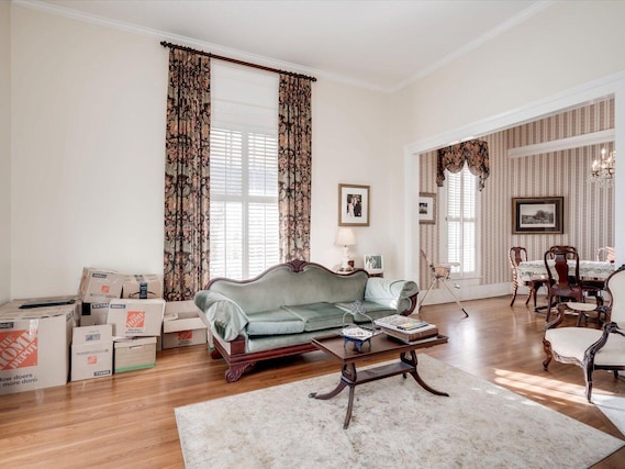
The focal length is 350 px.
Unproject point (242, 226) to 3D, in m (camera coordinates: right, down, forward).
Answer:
(-0.99, -0.11, 4.89)

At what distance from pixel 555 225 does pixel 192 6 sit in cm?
801

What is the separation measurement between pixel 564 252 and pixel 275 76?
5.05m

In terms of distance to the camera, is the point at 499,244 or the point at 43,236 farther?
the point at 499,244

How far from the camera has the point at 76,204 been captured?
3.97 metres

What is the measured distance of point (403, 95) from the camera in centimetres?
583

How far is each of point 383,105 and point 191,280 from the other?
4317mm

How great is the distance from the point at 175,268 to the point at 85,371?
4.76 ft

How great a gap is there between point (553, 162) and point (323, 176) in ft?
18.6

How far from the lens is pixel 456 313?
5.93 meters

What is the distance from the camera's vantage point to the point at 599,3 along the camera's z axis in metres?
3.36

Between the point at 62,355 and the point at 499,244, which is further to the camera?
the point at 499,244

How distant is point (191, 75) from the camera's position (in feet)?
14.8

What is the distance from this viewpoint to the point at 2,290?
139 inches

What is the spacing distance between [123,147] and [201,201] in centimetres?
110

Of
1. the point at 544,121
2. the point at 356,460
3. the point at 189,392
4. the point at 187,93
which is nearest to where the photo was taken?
the point at 356,460

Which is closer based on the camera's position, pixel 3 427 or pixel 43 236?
pixel 3 427

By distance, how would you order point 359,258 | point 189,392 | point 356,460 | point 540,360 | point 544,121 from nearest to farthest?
point 356,460, point 189,392, point 540,360, point 359,258, point 544,121

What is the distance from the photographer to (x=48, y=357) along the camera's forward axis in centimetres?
311

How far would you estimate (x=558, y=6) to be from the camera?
367 centimetres

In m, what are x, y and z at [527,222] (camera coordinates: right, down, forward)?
(4.82, -0.27, 7.80)

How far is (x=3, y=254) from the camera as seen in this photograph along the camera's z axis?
3.54 meters

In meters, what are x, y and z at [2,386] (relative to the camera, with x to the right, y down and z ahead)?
(-2.64, 1.29, 2.97)
